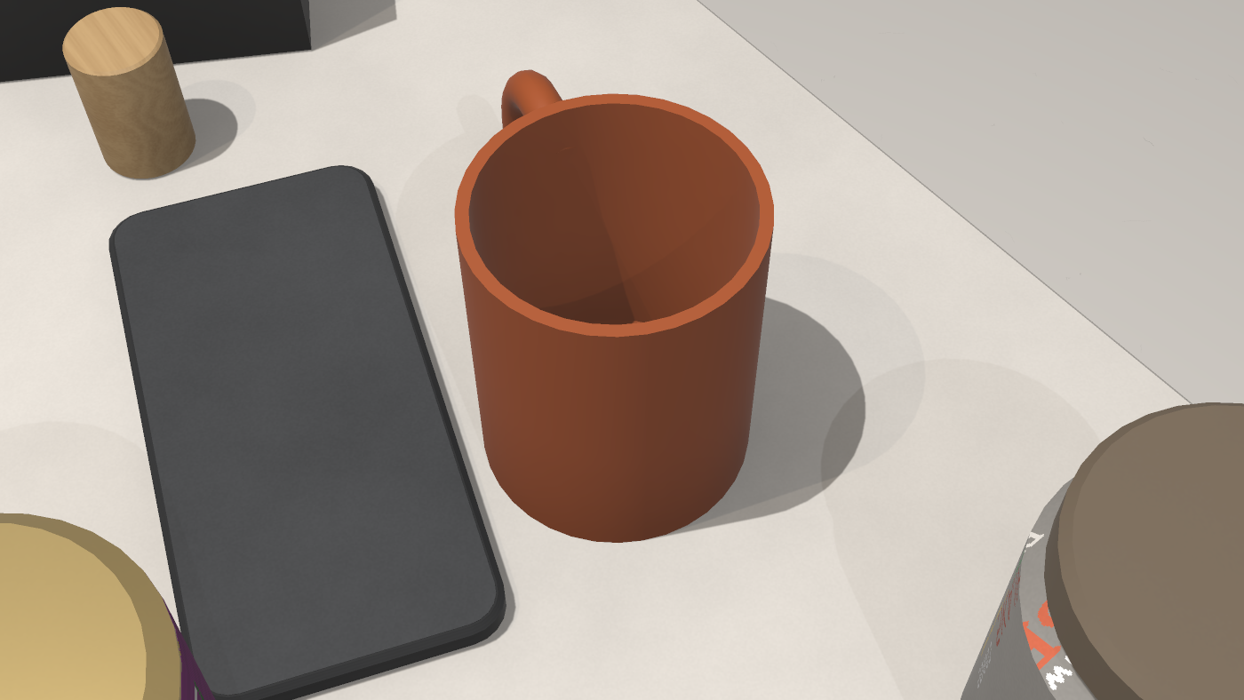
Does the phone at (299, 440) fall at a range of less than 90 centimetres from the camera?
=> yes
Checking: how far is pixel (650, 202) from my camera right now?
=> Estimated at 37.7 centimetres.
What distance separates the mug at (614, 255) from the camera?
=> Around 39.5 centimetres.
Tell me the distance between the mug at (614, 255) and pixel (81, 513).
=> Approximately 14.5 centimetres.
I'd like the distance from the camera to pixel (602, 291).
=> That's 40.6 centimetres.
